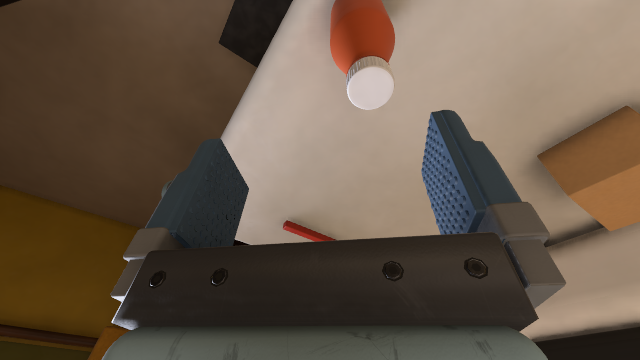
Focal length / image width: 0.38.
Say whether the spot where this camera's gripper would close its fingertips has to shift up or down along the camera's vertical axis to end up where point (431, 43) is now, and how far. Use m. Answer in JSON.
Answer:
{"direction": "up", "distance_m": 0.156}

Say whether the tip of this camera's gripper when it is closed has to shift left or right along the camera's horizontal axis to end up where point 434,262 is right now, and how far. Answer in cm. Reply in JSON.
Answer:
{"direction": "right", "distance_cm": 2.3}

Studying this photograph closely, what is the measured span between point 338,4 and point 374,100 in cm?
13.9

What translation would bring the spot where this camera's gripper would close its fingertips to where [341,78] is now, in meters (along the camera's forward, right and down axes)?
(0.227, 0.027, -0.127)

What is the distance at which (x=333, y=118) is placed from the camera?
40.5 centimetres

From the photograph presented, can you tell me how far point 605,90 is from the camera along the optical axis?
357mm

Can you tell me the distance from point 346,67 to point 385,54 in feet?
0.105

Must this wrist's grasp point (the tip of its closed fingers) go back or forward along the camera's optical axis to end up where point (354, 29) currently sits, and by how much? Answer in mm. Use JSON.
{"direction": "forward", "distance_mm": 82}

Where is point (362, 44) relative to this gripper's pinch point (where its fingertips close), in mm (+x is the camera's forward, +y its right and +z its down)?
(71, 30, -93)

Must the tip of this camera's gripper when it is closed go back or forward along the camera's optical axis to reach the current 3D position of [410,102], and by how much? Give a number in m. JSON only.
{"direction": "forward", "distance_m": 0.250}

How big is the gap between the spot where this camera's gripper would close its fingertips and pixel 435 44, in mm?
282

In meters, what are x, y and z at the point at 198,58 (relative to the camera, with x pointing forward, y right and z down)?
(1.102, -0.512, -0.512)

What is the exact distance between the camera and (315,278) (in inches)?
2.45

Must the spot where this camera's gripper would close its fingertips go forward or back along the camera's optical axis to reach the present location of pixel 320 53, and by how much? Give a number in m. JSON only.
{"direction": "forward", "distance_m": 0.203}

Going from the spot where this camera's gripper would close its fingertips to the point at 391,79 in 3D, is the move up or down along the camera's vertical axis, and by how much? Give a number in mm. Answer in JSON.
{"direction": "up", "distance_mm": 58}

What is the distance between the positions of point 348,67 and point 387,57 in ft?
0.109

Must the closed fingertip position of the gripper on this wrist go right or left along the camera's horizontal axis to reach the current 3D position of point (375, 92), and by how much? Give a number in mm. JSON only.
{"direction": "right", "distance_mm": 37}

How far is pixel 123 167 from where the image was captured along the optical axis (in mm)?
1610

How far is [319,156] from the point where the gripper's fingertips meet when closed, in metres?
0.335

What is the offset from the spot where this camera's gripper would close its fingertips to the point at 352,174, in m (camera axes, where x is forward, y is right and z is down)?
(0.364, 0.059, 0.002)
